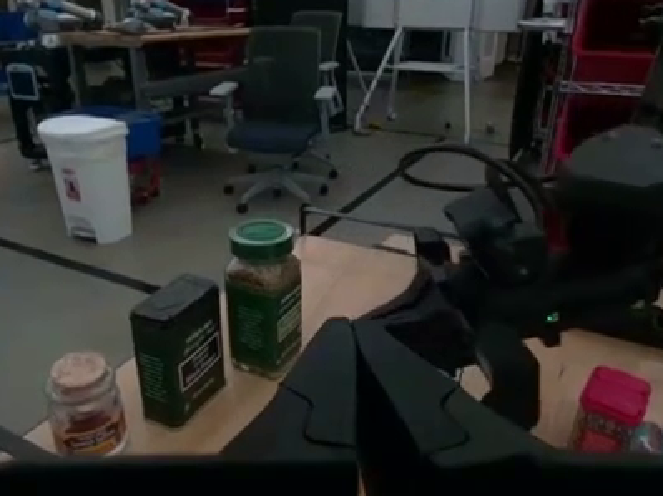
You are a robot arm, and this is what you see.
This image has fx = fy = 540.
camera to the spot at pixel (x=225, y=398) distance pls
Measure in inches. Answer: Close to 14.4 inches.
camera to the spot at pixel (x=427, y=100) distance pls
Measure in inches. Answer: Close to 222.9 inches.
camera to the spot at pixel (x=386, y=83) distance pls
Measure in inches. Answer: Close to 231.5 inches.
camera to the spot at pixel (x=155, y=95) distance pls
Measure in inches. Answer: Close to 137.2 inches.
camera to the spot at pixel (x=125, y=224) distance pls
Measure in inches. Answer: Close to 112.5 inches.
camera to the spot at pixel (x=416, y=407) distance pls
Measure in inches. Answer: Close to 2.7 inches.
